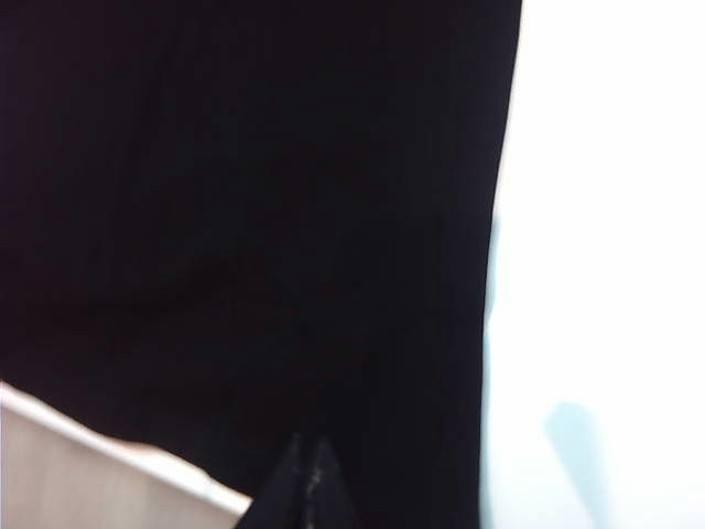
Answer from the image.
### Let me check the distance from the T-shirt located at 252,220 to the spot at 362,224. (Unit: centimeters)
5.6 centimeters

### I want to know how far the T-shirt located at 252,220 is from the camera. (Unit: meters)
0.221 meters

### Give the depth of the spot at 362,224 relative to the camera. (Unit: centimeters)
19.3 centimeters

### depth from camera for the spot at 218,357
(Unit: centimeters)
22.1 centimeters

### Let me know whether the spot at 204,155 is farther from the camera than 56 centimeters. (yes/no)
no

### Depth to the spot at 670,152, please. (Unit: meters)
0.146 meters

